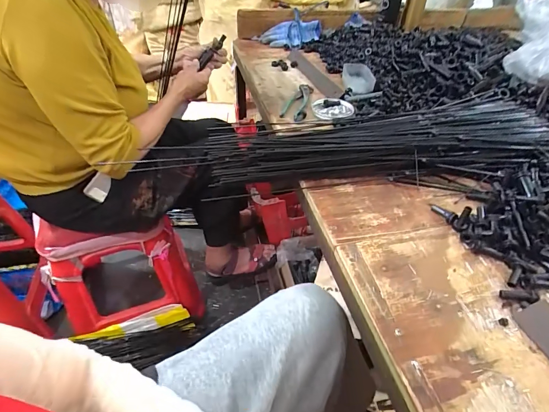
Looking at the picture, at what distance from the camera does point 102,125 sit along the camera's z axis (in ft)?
1.992

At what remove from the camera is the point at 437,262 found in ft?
1.437

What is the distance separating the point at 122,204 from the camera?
0.771 metres

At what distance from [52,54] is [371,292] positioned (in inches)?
22.64

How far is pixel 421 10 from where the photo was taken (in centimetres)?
111.4

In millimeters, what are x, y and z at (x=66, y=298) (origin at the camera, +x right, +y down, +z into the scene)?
(-554, 247, 891)

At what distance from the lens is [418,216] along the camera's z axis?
1.658 ft

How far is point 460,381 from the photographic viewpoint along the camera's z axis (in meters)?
0.330

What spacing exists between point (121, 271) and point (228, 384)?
101.8cm

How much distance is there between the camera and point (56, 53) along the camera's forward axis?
0.510 metres

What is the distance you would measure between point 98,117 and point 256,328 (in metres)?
0.457

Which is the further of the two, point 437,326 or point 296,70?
point 296,70

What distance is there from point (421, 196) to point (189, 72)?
2.076ft

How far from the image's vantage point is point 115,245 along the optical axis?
2.857ft

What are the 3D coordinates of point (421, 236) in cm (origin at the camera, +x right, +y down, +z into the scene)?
(20.8, 4.4, 47.2)

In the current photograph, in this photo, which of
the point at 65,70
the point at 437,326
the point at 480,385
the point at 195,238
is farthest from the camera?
the point at 195,238

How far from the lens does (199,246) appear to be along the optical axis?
1.515 meters

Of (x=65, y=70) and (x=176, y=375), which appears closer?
(x=176, y=375)

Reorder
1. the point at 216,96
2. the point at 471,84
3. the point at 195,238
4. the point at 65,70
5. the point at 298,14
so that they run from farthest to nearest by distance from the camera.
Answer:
the point at 216,96 → the point at 195,238 → the point at 298,14 → the point at 471,84 → the point at 65,70

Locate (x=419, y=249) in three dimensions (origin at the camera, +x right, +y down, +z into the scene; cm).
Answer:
(19.7, 5.9, 45.4)

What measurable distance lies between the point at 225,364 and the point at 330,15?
1096 millimetres

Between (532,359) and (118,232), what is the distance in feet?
2.685

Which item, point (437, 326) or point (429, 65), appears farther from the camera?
point (429, 65)
